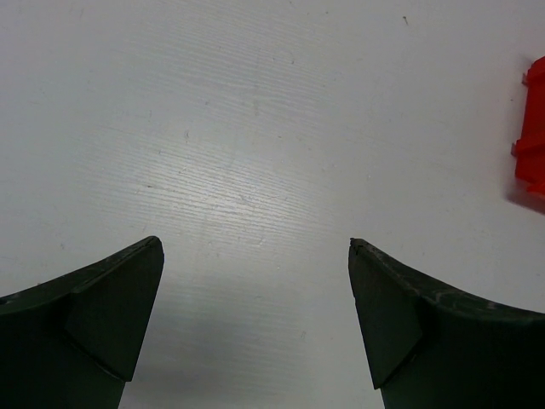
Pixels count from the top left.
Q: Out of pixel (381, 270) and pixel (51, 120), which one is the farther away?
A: pixel (51, 120)
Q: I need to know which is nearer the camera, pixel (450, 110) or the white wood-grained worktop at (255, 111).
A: white wood-grained worktop at (255, 111)
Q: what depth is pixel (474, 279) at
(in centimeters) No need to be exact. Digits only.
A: 32
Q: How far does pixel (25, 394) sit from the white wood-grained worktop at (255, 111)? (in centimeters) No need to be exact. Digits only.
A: 25
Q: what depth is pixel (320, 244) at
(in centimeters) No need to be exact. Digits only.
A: 29
